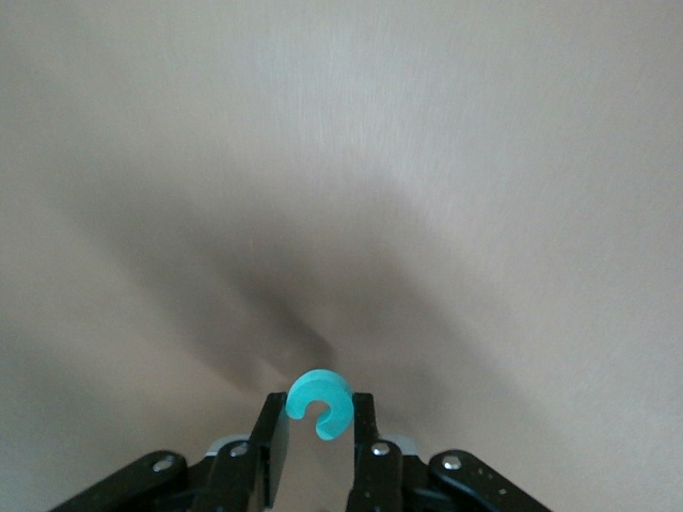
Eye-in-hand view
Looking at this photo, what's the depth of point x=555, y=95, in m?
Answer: 0.156m
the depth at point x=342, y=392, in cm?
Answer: 15.1cm
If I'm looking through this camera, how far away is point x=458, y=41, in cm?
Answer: 15.2cm
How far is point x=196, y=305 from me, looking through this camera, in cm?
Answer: 17.1cm
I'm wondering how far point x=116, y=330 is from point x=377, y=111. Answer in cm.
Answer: 13.9cm
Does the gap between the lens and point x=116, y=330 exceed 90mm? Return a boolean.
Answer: True
